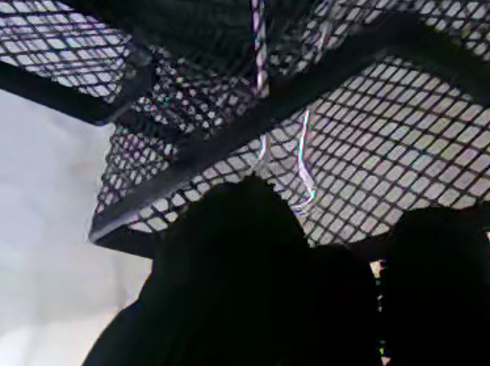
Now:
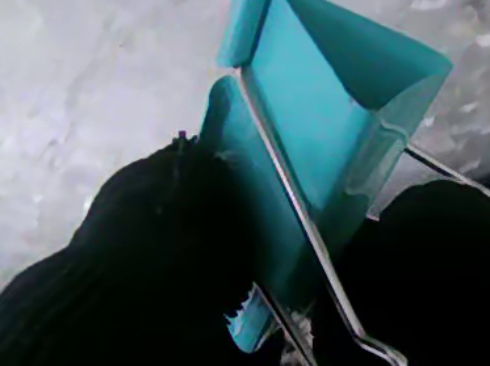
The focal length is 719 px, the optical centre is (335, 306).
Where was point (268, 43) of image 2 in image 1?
out of view
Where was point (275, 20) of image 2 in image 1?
out of view
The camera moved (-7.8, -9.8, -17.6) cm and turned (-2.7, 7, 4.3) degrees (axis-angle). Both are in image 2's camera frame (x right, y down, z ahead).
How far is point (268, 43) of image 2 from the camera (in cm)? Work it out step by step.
In image 1: out of view, so can't triangulate
Depth by eye ≈ 9.0 cm
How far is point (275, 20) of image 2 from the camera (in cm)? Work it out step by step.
In image 1: out of view, so can't triangulate
Depth by eye ≈ 8.9 cm
